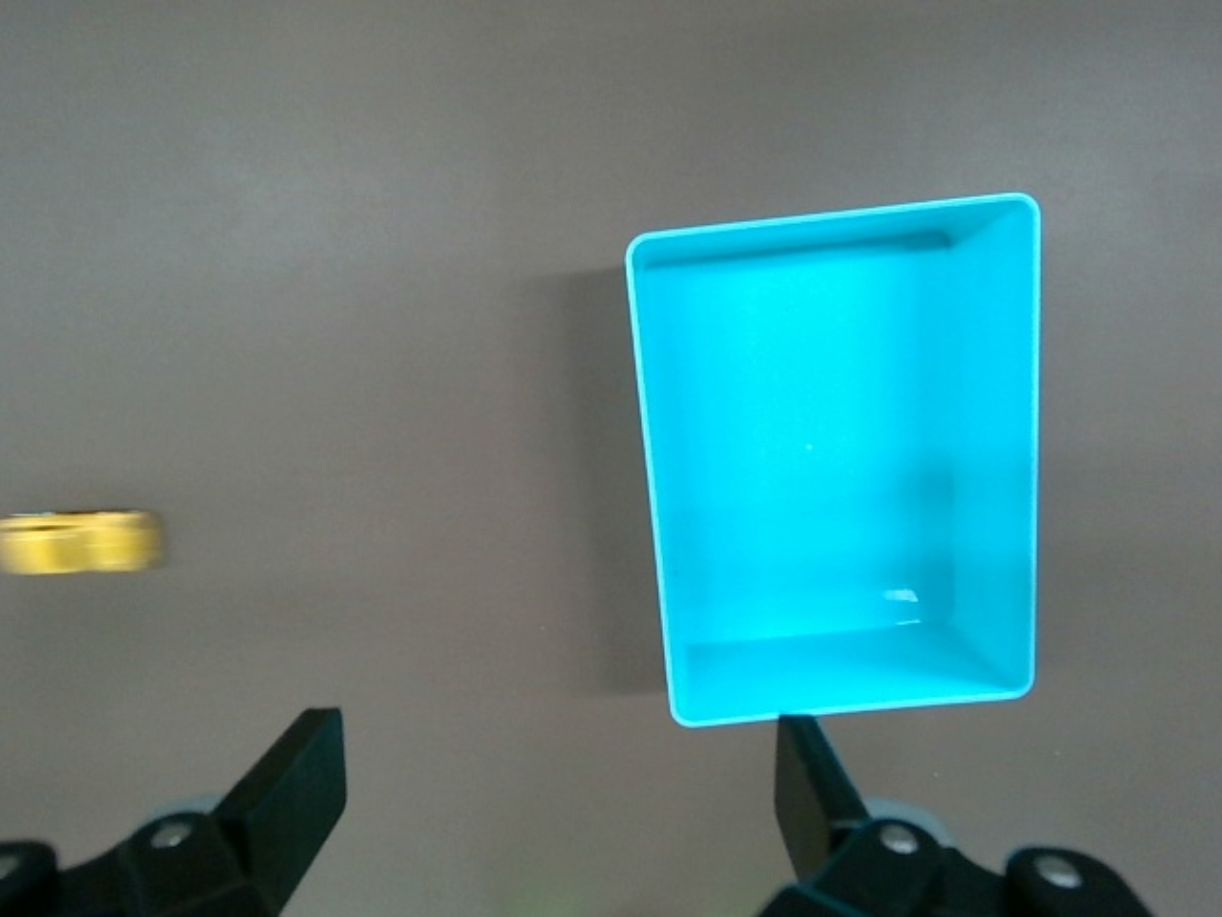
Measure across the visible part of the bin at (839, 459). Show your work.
Physical size: about 26.0 cm
Edge pixels: (648, 479), (1038, 444)
Size in the image = sqrt((1038 - 648)^2 + (479 - 444)^2) = 392 px
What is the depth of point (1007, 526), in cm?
48.7
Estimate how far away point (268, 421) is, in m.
0.56
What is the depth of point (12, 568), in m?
0.59
